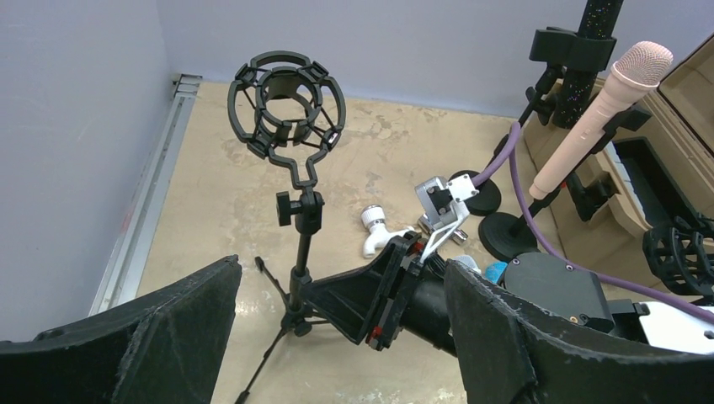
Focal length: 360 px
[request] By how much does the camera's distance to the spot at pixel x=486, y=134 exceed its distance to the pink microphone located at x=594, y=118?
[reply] 43.9 centimetres
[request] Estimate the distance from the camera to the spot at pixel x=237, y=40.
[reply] 74.5 centimetres
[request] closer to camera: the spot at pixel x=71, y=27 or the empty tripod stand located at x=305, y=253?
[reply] the empty tripod stand located at x=305, y=253
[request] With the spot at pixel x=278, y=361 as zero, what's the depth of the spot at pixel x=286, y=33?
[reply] 28.8 centimetres
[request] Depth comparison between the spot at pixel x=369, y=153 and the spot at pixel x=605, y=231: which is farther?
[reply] the spot at pixel x=369, y=153
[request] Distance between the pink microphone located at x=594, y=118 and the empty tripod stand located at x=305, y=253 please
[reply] 37.1 centimetres
